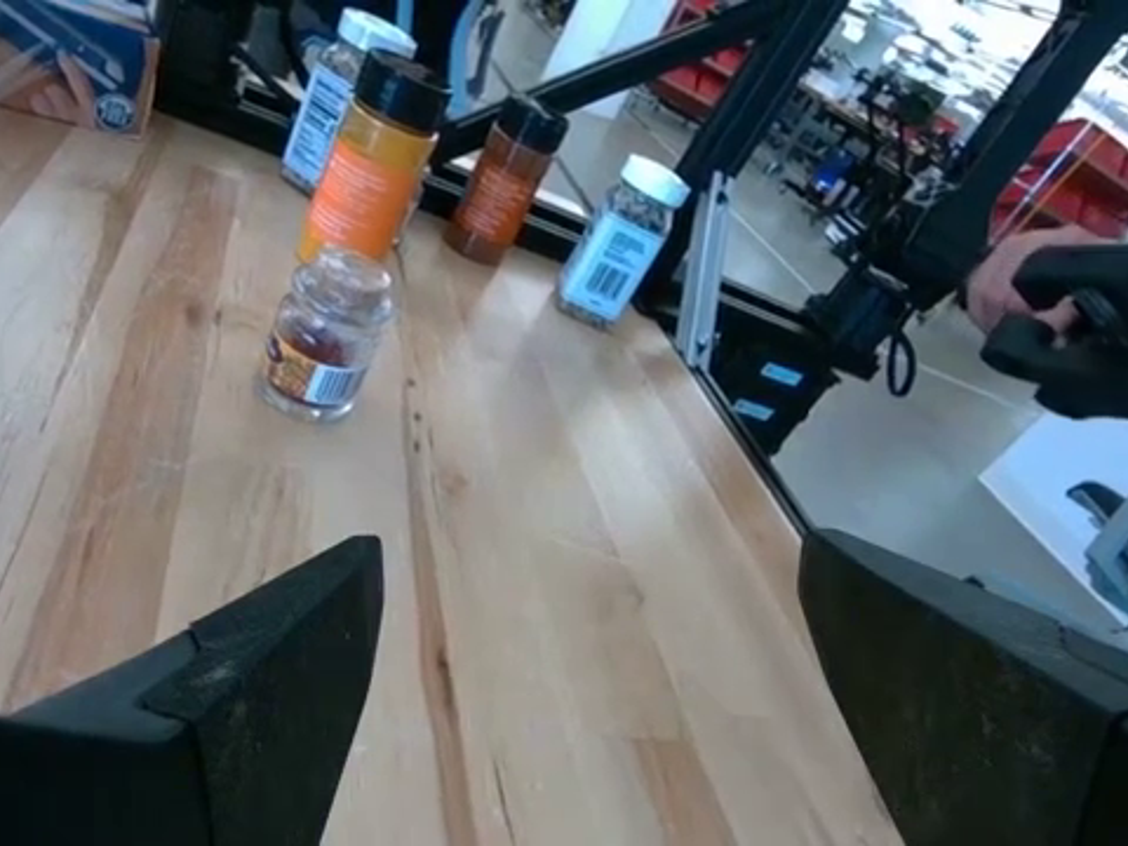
Depth reading at the brown jar located at (525, 137)? Give it in inches.
Answer: 18.9 inches
How far should the jaws open to grab the brown jar located at (525, 137)? Give it in inches.
Answer: 1.6 inches
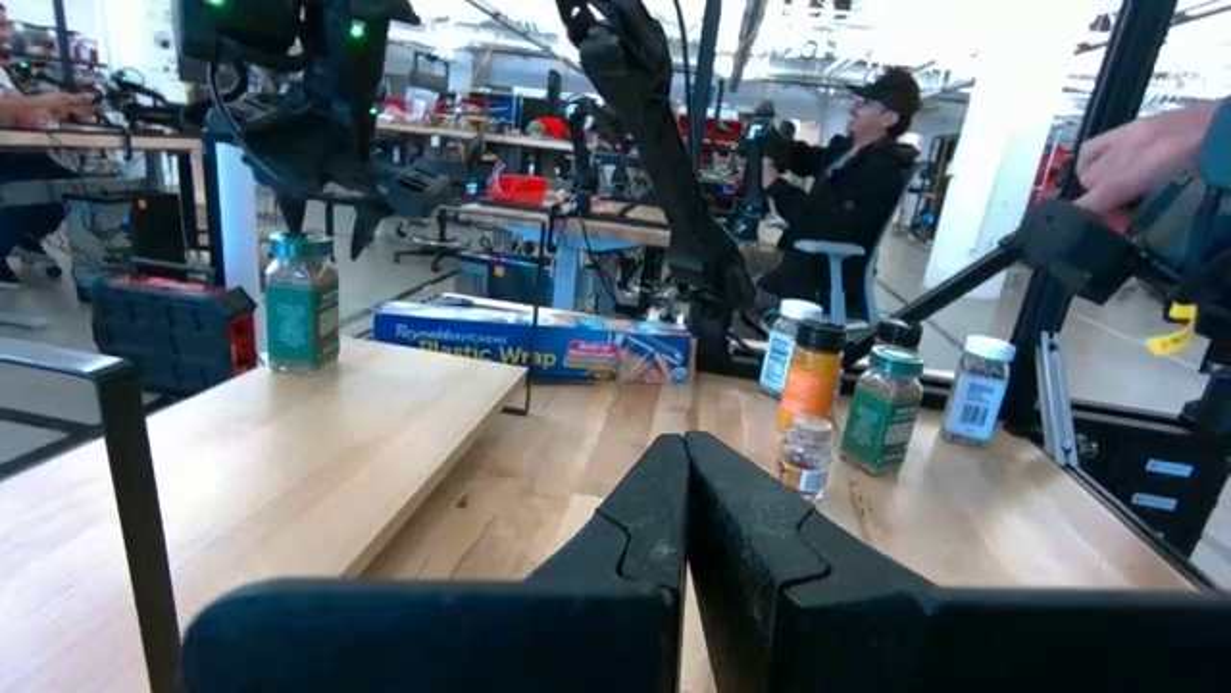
Depth reading at the blue box? Give it in inches.
Answer: 26.8 inches
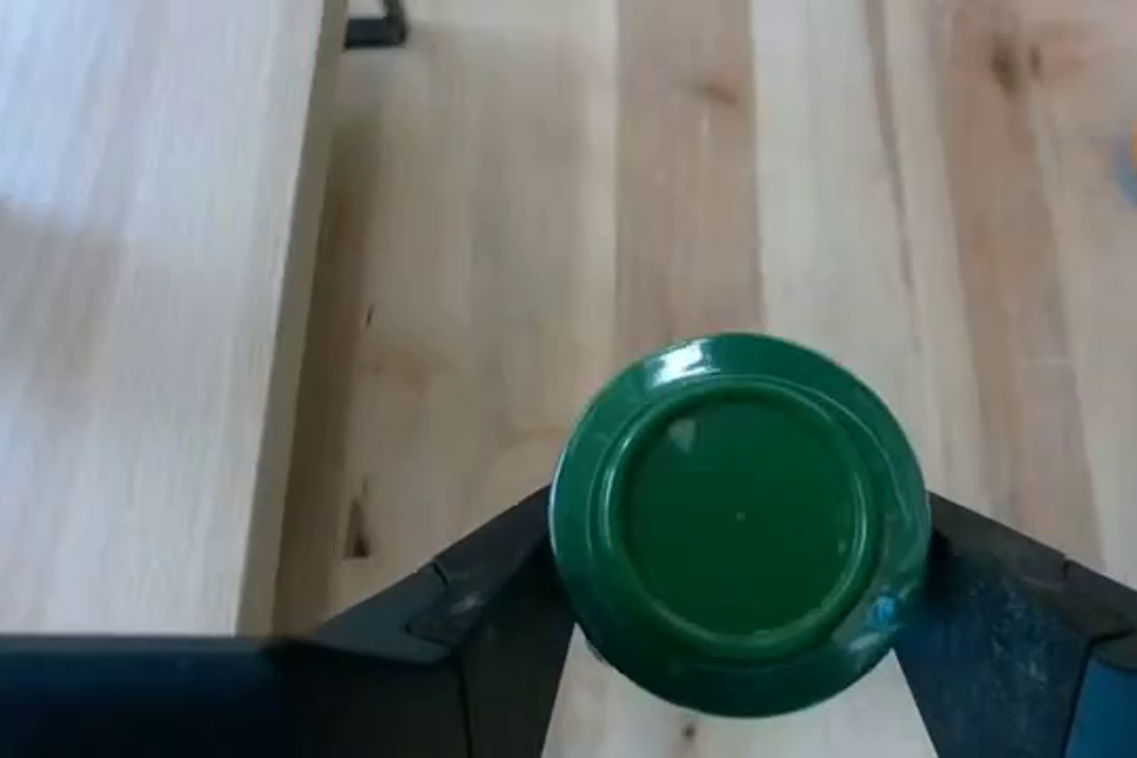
Depth reading at the green-labelled spice jar? Give it in inches.
Answer: 3.1 inches
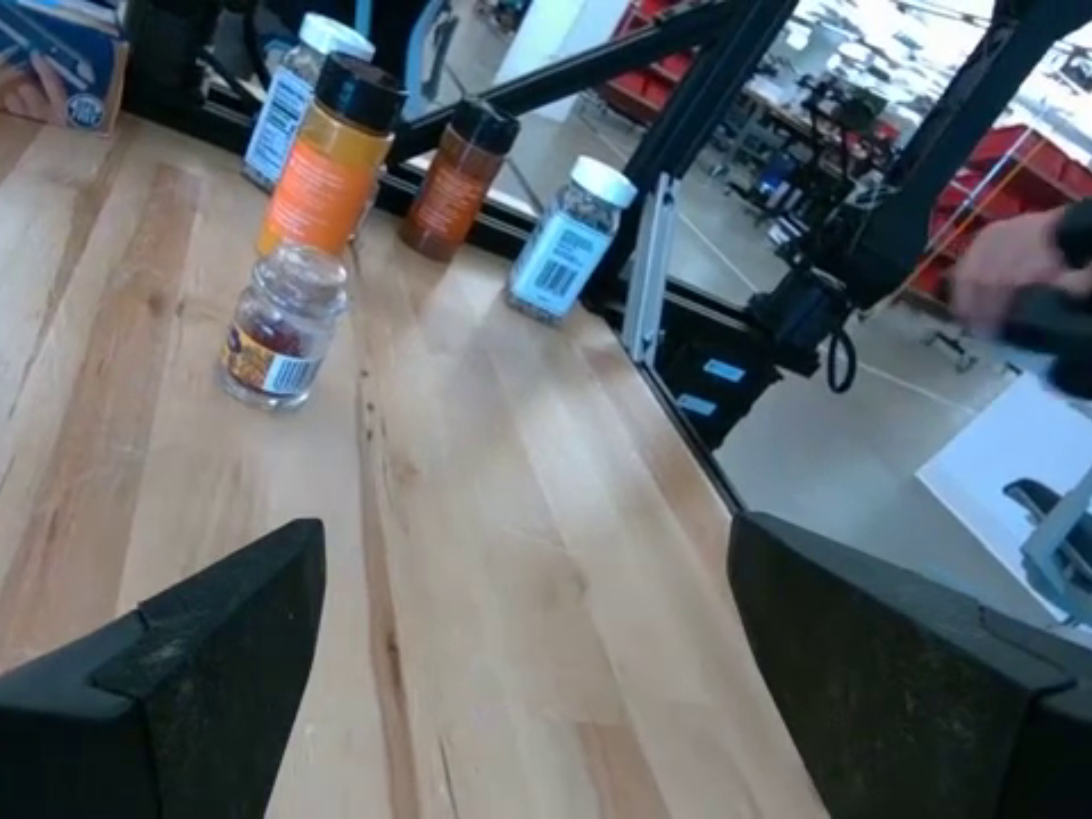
Depth reading at the brown jar located at (478, 137)? Give it in inches.
Answer: 18.9 inches
